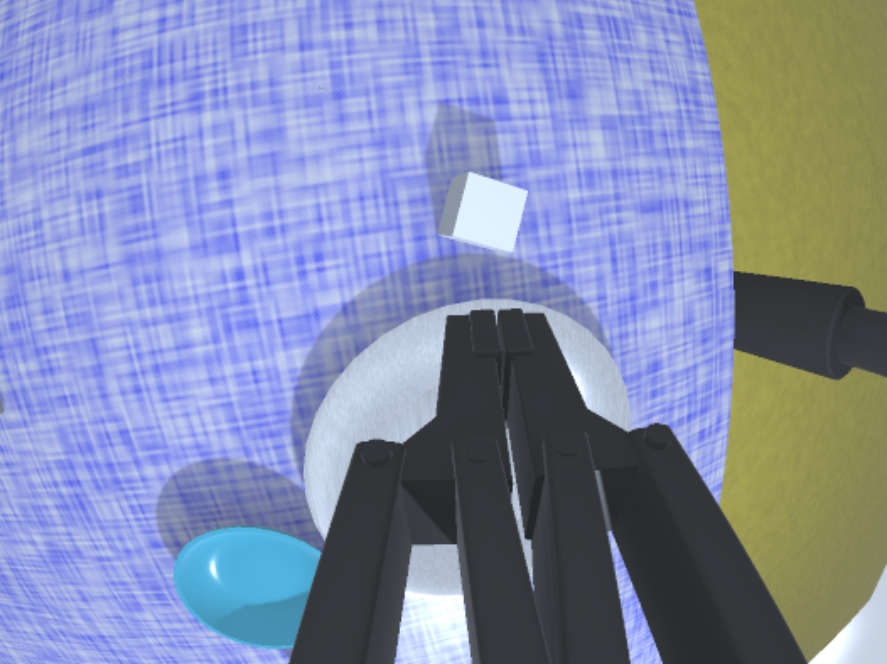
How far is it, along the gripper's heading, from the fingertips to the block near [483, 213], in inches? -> Approximately 4.0 inches.
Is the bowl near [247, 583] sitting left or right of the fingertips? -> Left.
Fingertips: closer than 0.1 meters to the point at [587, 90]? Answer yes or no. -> No.
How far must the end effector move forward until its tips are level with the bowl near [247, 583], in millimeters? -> Approximately 19 millimeters.
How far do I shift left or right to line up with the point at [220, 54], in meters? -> Left 0.121 meters.
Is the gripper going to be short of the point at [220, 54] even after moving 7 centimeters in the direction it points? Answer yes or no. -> Yes.
